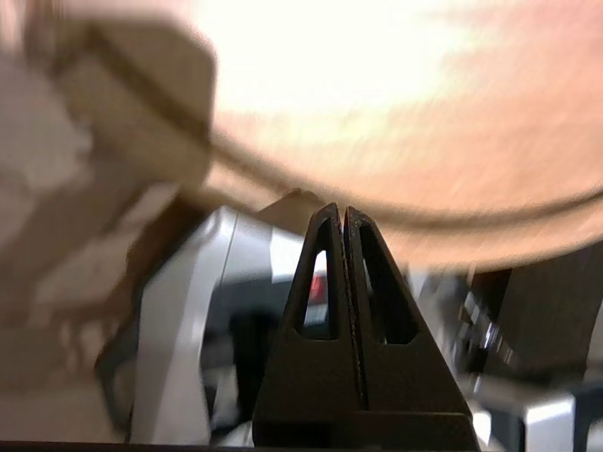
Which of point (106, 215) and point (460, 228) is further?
point (106, 215)

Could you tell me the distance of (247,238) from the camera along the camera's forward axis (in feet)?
1.738

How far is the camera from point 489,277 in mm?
776

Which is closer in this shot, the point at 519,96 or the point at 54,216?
the point at 519,96

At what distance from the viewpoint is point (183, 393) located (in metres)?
0.569

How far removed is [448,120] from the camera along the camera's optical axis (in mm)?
179

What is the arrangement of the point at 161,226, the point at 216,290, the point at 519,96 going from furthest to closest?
1. the point at 161,226
2. the point at 216,290
3. the point at 519,96

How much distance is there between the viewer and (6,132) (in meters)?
0.646

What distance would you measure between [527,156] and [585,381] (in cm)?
31.5

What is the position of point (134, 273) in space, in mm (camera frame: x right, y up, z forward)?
(-309, -88, 759)

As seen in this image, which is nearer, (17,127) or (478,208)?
(478,208)

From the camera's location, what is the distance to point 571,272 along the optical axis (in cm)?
63.8

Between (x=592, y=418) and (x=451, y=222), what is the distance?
34.0 cm

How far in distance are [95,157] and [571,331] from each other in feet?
2.712

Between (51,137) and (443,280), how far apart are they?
661 millimetres

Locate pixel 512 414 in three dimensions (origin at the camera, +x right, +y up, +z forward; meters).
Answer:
(0.192, -0.171, 0.363)

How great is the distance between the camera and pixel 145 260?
29.79 inches

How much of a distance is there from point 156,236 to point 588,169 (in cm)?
68.3

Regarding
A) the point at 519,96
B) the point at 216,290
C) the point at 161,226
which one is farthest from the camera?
the point at 161,226

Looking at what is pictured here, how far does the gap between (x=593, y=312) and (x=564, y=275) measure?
0.073m

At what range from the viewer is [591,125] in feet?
0.639

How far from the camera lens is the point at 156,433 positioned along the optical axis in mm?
578

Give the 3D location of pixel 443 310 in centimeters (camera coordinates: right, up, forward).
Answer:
(21.8, -12.9, 61.9)
